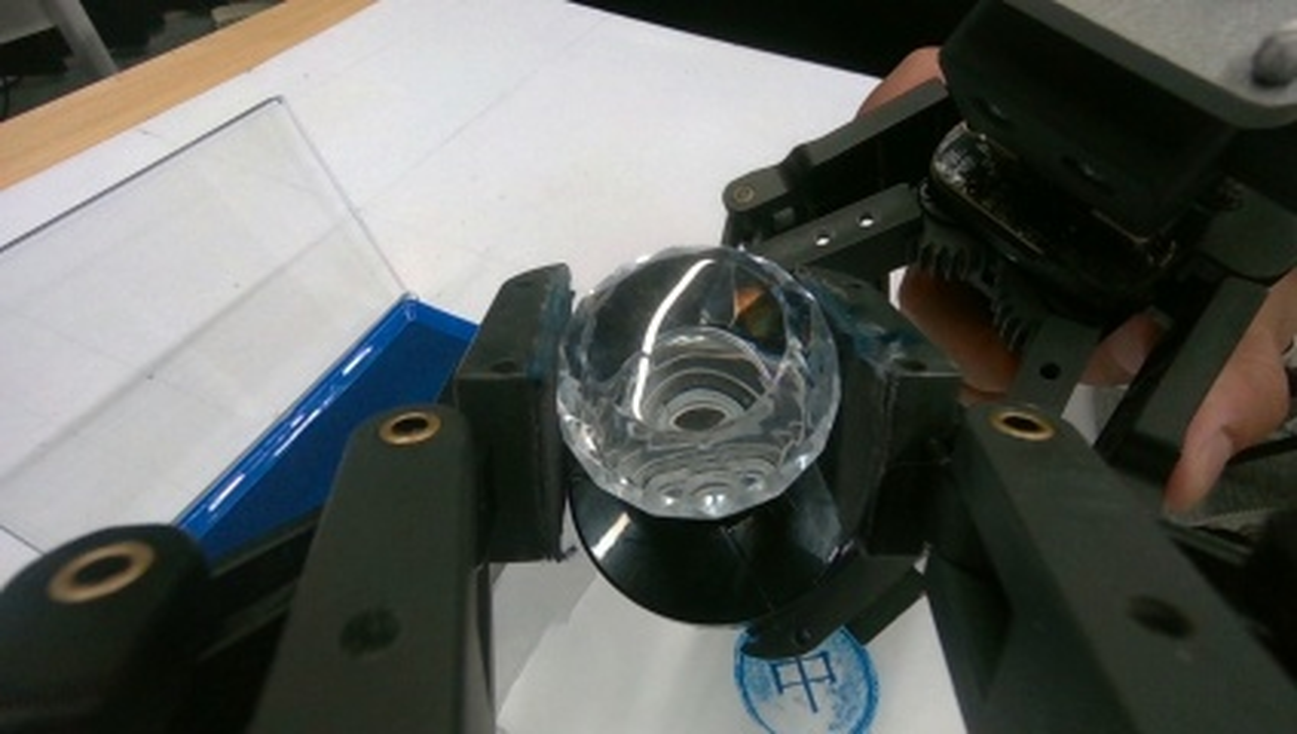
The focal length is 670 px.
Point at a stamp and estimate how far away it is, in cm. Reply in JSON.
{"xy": [809, 695], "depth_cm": 19.3}
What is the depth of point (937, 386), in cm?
7.7
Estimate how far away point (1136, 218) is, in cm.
10.7
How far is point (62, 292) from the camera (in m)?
0.174
